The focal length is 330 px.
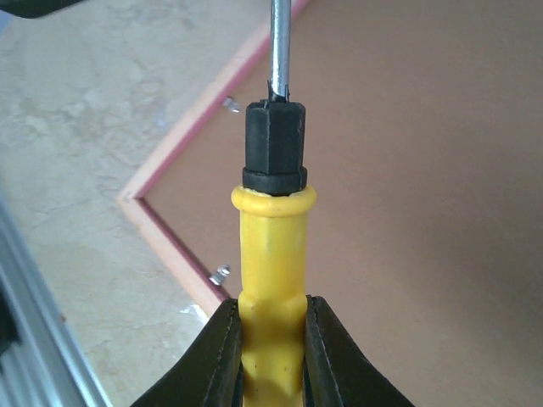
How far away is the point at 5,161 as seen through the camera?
37.0 centimetres

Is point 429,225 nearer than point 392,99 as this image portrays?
Yes

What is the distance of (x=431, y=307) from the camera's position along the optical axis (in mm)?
189

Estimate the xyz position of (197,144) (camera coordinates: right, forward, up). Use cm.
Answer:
(-6.1, 27.1, 4.7)

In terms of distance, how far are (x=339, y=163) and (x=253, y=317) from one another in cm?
16.9

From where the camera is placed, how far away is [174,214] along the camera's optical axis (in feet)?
0.864

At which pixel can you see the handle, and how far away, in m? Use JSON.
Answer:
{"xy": [271, 255], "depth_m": 0.072}

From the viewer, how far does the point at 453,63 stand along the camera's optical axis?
8.74 inches

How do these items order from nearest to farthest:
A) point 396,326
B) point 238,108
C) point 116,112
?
1. point 396,326
2. point 238,108
3. point 116,112

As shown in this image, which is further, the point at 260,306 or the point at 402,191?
the point at 402,191

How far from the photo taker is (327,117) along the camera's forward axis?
0.241m

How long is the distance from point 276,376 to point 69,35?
455 millimetres

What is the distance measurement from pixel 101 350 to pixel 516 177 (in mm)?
320

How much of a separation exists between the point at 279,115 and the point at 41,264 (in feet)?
1.112

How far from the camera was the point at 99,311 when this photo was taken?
27.7 centimetres

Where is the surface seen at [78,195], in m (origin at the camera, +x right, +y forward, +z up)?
(-0.186, 0.318, 0.006)

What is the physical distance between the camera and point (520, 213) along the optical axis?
0.185 meters

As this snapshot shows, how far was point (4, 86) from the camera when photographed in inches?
16.04
